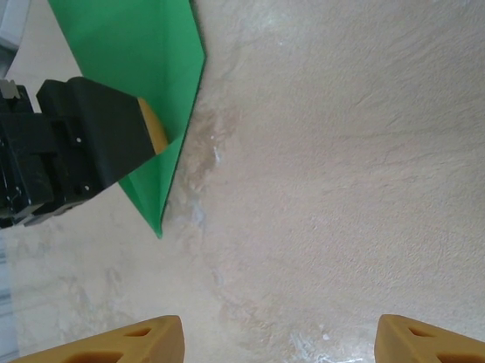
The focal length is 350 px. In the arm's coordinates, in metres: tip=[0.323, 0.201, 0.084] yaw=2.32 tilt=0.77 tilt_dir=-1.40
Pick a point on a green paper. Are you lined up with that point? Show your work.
Green paper: at (138, 47)
Going straight down, the gripper lands at: (386, 274)
Offset right in the image ≈ -0.177 m
Offset up in the image ≈ 0.134 m
Image right, in the arm's axes = (cos(yaw), sin(yaw)) = (cos(2.32), sin(2.32)) = (-0.681, 0.732)
Image up, in the arm's axes = (-sin(yaw), cos(yaw)) = (-0.732, -0.681)
Move = offset right × image right + offset up × image up = -0.177 × (-0.681, 0.732) + 0.134 × (-0.732, -0.681) = (0.022, -0.221) m
New position = tip + move = (0.323, 0.201) + (0.022, -0.221) = (0.345, -0.020) m
Length of the move = √(0.022² + (-0.221)²) = 0.222 m
Lined up (within 0.02 m)? 0.222 ≥ 0.02, so no
